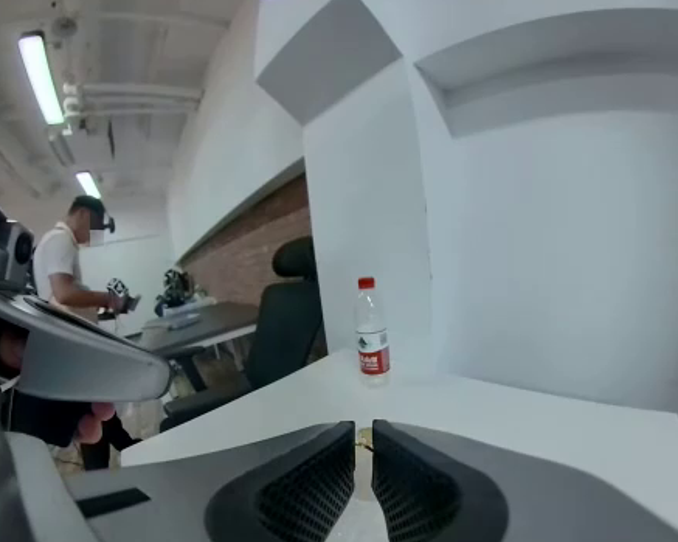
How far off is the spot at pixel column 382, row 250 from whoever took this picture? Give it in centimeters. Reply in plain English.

Its depth is about 53.4 cm.

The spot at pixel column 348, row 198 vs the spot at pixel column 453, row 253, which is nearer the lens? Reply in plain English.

The spot at pixel column 453, row 253 is closer to the camera.

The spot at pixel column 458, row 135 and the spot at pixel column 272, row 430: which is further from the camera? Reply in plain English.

My answer is the spot at pixel column 458, row 135.

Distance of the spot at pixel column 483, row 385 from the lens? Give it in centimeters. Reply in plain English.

The spot at pixel column 483, row 385 sits about 36.8 cm away.

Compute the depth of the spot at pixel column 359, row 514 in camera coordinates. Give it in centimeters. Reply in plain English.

17.3 cm or so.

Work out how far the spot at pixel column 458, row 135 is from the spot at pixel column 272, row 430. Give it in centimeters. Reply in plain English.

Roughly 77.7 cm.

